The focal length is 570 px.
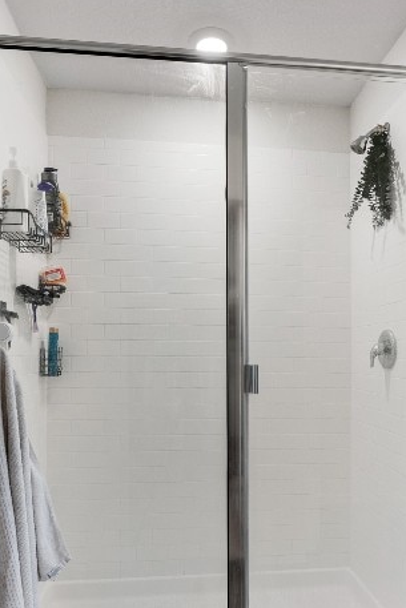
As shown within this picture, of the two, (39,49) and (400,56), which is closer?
(39,49)

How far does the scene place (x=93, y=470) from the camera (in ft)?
6.63

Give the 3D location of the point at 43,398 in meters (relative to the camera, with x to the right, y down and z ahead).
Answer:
(-0.57, 0.34, 2.07)

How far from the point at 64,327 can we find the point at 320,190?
1025 millimetres

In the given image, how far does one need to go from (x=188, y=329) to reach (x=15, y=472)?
2.35ft

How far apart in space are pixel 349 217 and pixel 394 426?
30.2 inches

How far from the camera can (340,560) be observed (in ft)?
6.38

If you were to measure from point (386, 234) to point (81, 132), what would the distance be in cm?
114

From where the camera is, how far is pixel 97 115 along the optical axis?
6.74 ft

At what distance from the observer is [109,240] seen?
2.02m

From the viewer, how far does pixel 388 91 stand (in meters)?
2.03

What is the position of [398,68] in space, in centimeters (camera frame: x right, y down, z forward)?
(67, -80, 197)

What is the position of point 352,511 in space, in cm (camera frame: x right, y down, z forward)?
(53, 75, 198)

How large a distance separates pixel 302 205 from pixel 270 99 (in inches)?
14.8

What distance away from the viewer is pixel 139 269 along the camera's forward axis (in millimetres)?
2025

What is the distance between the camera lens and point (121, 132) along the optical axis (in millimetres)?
2058

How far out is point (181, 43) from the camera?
2.48 meters

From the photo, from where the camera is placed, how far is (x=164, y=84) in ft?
6.69

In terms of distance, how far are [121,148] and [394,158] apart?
0.98 metres

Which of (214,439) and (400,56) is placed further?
(400,56)
